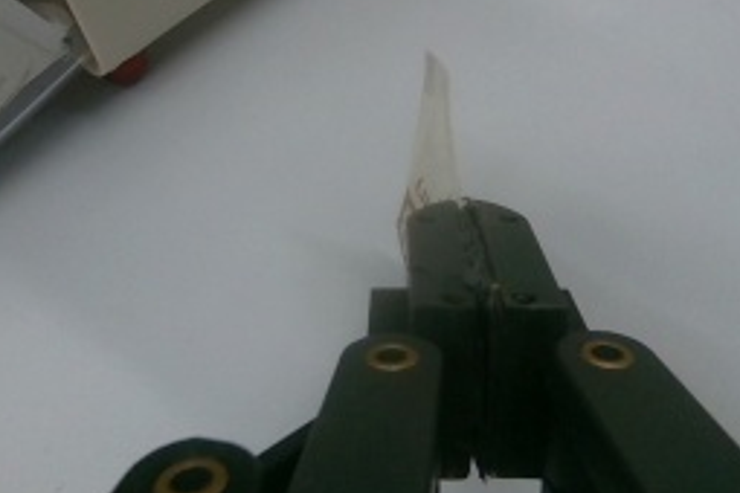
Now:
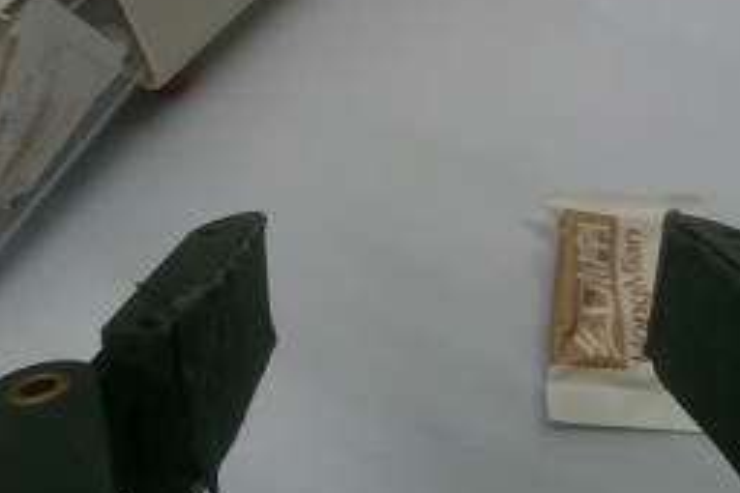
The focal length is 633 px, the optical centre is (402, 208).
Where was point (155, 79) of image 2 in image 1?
[99, 65]
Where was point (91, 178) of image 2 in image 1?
[22, 163]
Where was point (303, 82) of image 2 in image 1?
[264, 84]
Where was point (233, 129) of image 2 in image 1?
[181, 126]
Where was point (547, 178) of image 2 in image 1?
hidden
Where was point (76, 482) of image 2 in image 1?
on the gripper
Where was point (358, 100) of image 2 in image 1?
[318, 109]
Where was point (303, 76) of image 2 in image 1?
[266, 78]
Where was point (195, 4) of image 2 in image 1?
out of view
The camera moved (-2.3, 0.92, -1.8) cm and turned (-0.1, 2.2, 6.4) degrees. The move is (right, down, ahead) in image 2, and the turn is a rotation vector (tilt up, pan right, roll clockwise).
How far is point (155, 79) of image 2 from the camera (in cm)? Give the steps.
In image 1: (99, 65)
Lens distortion: small
Corrected for the turn = (99, 65) rotated by (0.1, -2.2, -6.4) degrees = (54, 98)
Shift in x = 54 − 155 = -101 px
Pixels from centre = 54 − 402 = -348 px
Depth = (focal length × move right − pixels from centre × move ahead) ÷ shift = (633 × (-2.3) − (-348) × (-1.8)) ÷ (-101) = (-1455.9 − 626.4) ÷ (-101) = -2082.3 ÷ (-101) = 20.6 cm
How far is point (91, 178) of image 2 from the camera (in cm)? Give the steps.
In image 1: (22, 163)
Lens distortion: small
Corrected for the turn = (22, 163) rotated by (0.1, -2.2, -6.4) degrees = (-15, 206)
Shift in x = -15 − 91 = -106 px
Pixels from centre = -15 − 402 = -417 px
Depth = (focal length × move right − pixels from centre × move ahead) ÷ shift = (633 × (-2.3) − (-417) × (-1.8)) ÷ (-106) = (-1455.9 − 750.6) ÷ (-106) = -2206.5 ÷ (-106) = 20.8 cm
